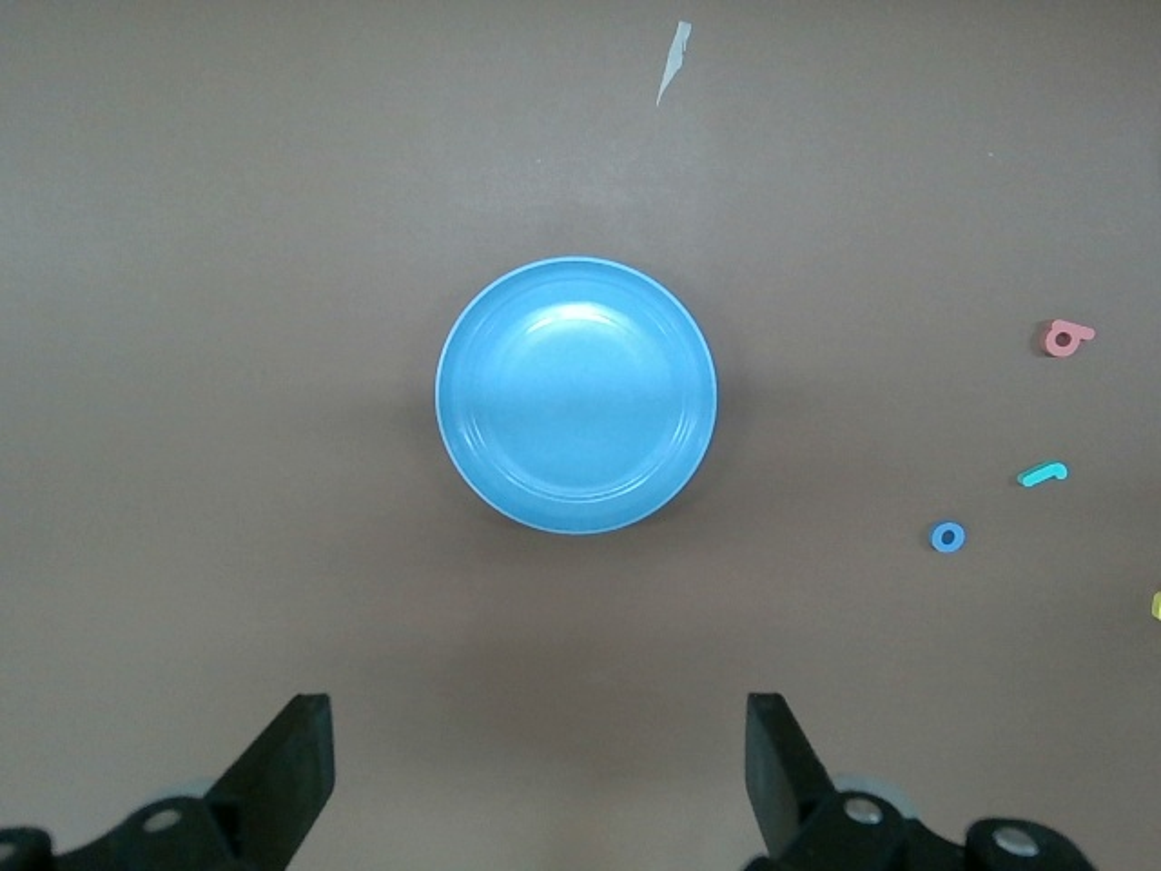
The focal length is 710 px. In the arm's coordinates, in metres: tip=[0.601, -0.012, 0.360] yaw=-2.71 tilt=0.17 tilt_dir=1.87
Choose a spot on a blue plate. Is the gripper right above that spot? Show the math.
Blue plate: at (577, 389)
Going straight down, the gripper lands at: (581, 402)
Offset right in the image ~ -0.003 m
Offset up in the image ~ 0.011 m
Image right, in the arm's axes = (cos(yaw), sin(yaw)) = (cos(-2.71), sin(-2.71)) = (-0.908, -0.418)
Image up, in the arm's axes = (-sin(yaw), cos(yaw)) = (0.418, -0.908)
Move = offset right * image right + offset up * image up = -0.003 * (-0.908, -0.418) + 0.011 * (0.418, -0.908) = (0.007, -0.009) m
New position = tip + move = (0.601, -0.012) + (0.007, -0.009) = (0.608, -0.021) m
Length of the move = sqrt(0.007**2 + (-0.009)**2) = 0.011 m
Lined up (within 0.02 m)? 0.011 < 0.02, so yes
